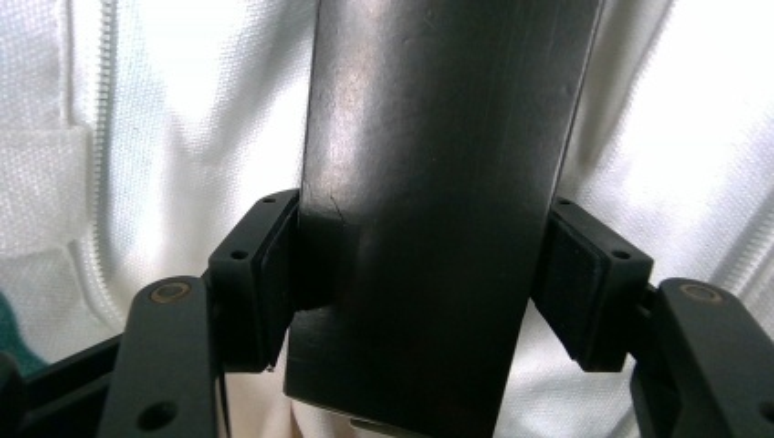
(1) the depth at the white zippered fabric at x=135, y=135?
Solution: 9.3 cm
